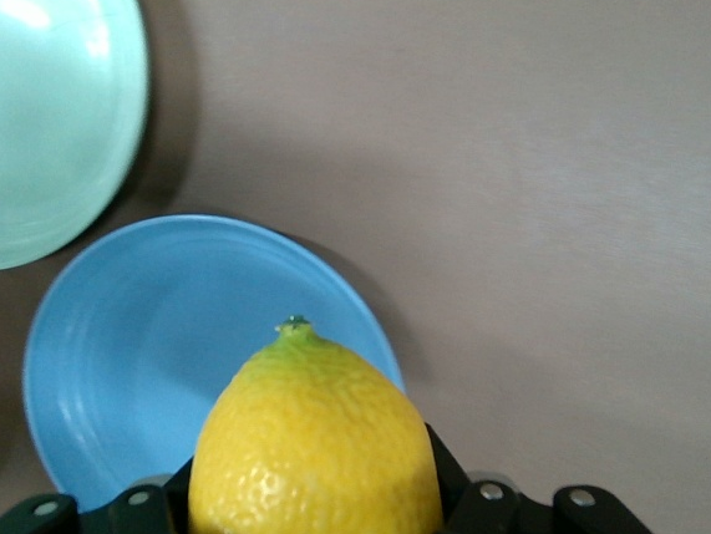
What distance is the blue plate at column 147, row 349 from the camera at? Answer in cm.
The depth is 25.5 centimeters.

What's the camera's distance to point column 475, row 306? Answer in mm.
That's 238 millimeters.

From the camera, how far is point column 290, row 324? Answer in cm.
I'd say 13.6 centimeters.

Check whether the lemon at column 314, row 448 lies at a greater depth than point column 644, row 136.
nope

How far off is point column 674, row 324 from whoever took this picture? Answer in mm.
Looks like 227 millimeters.

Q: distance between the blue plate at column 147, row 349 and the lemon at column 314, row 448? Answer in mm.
Straight line: 187 millimeters.

